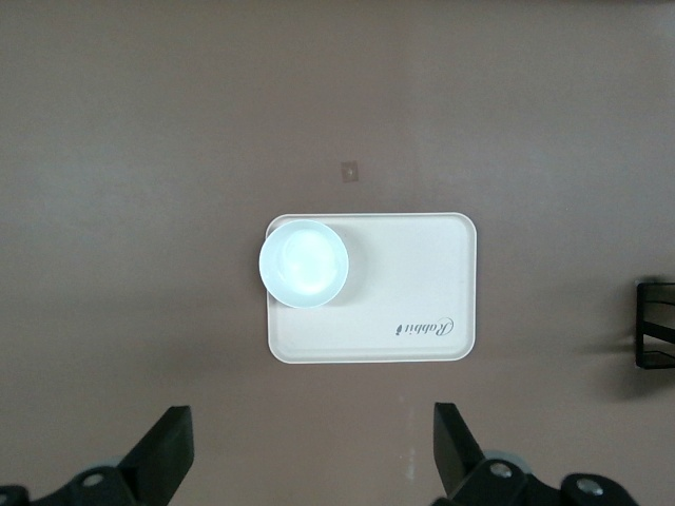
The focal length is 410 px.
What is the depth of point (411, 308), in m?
0.61
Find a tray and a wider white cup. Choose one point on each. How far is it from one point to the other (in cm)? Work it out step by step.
Tray: at (404, 308), depth ≈ 60.8 cm
Wider white cup: at (303, 255), depth ≈ 58.0 cm
Gap across the image ≈ 16.7 cm
Depth gap = 60.8 - 58.0 = 2.8 cm
Straight-line distance = √(gap across the image² + depth gap²) = √(16.7² + 2.8²) = 16.9 cm
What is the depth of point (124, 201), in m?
0.59
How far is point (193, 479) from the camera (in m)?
0.62
